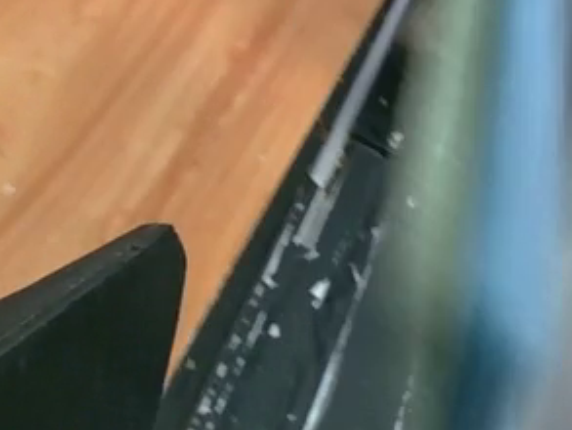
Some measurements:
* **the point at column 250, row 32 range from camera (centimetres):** 64.8
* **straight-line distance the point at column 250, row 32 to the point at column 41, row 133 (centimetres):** 18.0
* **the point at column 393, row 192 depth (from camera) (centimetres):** 62.3
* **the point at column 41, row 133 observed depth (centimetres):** 55.0
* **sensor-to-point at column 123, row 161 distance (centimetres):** 56.2
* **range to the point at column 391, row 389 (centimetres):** 54.8
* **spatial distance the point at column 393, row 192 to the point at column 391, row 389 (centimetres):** 14.9
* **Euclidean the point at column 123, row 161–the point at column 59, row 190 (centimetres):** 4.5
